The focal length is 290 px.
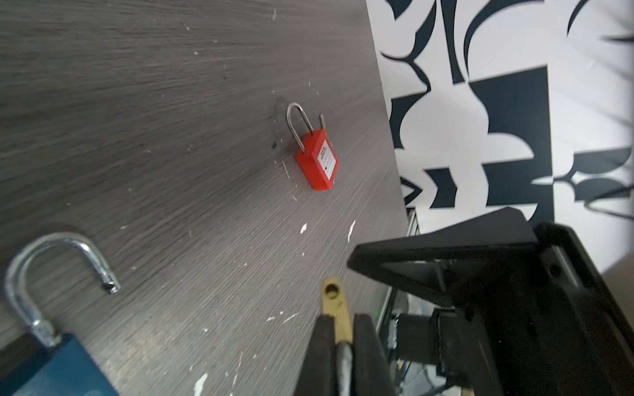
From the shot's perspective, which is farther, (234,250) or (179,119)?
(234,250)

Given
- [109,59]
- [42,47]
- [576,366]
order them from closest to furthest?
1. [576,366]
2. [42,47]
3. [109,59]

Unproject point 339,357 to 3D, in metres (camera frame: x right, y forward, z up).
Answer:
(0.006, 0.080, -0.038)

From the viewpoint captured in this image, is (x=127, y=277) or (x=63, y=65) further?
(x=127, y=277)

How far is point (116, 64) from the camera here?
15.1 centimetres

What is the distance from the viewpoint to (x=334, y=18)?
15.10 inches

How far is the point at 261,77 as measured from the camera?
24.5 centimetres

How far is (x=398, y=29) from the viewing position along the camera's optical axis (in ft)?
1.857

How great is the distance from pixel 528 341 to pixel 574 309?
32 millimetres

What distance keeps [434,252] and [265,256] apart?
0.148 meters

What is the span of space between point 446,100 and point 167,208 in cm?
57.7

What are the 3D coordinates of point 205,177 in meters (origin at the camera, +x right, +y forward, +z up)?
(-0.071, 0.194, 0.013)

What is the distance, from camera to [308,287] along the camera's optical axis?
0.292 m

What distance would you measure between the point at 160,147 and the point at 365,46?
0.431 meters

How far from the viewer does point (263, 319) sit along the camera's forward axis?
23.6 cm

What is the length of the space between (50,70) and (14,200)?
5.2cm

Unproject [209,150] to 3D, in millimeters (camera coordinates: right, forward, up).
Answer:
(-70, 198, 30)

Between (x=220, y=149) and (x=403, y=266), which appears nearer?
(x=403, y=266)

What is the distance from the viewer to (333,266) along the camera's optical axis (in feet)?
1.108

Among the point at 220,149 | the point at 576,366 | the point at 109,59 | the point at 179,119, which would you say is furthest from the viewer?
the point at 220,149

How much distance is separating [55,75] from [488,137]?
651 millimetres

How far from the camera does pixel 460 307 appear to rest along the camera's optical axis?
16.1 centimetres

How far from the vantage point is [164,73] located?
17.2cm
